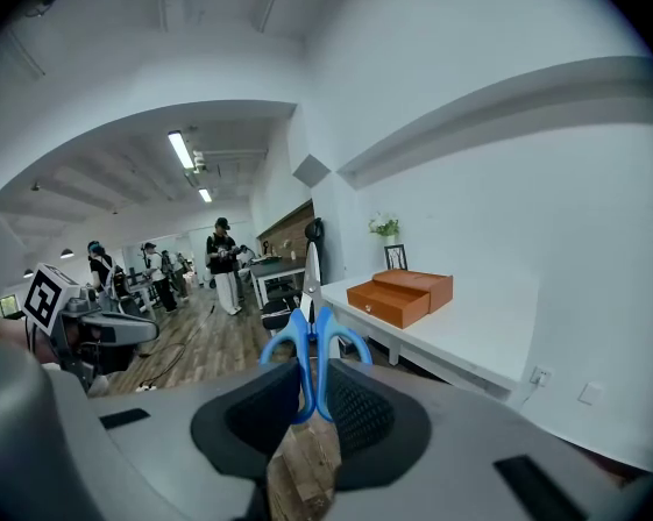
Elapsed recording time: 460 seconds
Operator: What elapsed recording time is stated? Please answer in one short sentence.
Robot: The stated elapsed recording time is 460 seconds.
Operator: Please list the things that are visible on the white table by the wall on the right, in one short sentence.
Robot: The white table holds an orange box, a small framed picture, and a vase of green and white flowers.
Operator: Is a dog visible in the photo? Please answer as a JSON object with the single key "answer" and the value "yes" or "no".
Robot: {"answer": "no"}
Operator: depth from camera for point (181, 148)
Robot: Approximately 2.26 metres.
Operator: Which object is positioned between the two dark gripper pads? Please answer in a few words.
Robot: Scissors with blue handles
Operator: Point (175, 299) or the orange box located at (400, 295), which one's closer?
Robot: Looks like the orange box located at (400, 295).
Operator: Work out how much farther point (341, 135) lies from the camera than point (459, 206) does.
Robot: 0.41 metres, approximately.
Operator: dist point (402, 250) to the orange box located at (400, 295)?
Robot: 0.54 metres or so.
